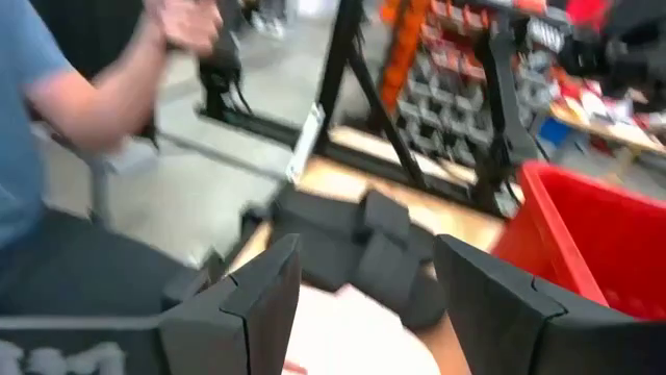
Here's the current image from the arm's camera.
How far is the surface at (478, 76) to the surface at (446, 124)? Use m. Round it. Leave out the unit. 0.3
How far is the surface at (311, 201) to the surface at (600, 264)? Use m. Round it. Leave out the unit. 0.4
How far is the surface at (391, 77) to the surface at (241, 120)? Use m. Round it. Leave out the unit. 1.8
